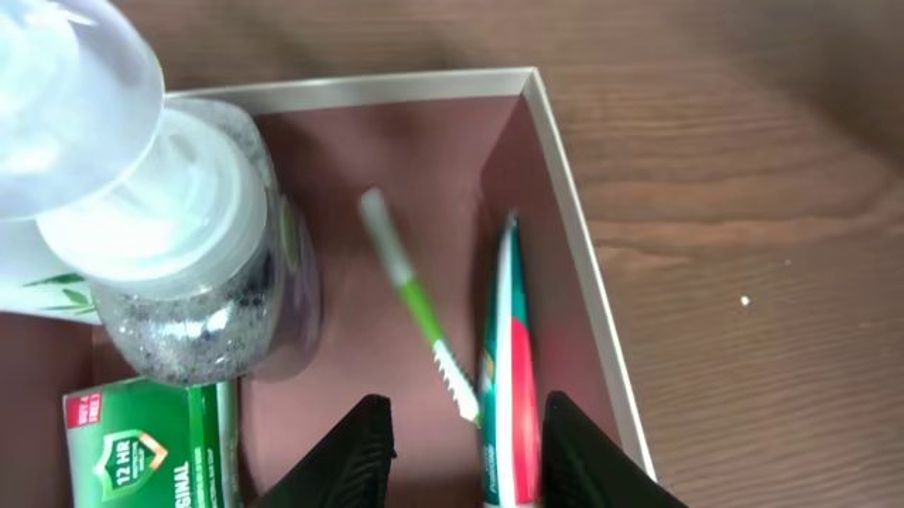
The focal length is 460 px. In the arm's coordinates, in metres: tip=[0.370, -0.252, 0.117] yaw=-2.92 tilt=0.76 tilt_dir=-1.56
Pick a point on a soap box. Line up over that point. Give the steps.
Soap box: pixel (151, 432)
Spot straight below the gripper: (401, 401)
Offset right in the image ~ -0.092 m
Offset up in the image ~ -0.011 m
Image right, in the arm's axes = (cos(yaw), sin(yaw)) = (cos(-2.92), sin(-2.92)) = (-0.976, -0.220)
Image up, in the arm's axes = (-sin(yaw), cos(yaw)) = (0.220, -0.976)
Move = offset right * image right + offset up * image up = -0.092 * (-0.976, -0.220) + (-0.011) * (0.220, -0.976) = (0.087, 0.031) m
New position = tip + move = (0.370, -0.252) + (0.087, 0.031) = (0.457, -0.221) m
Length of the move = sqrt(0.087**2 + 0.031**2) = 0.092 m
Lined up before the move (within 0.02 m)? 0.092 >= 0.02, so no
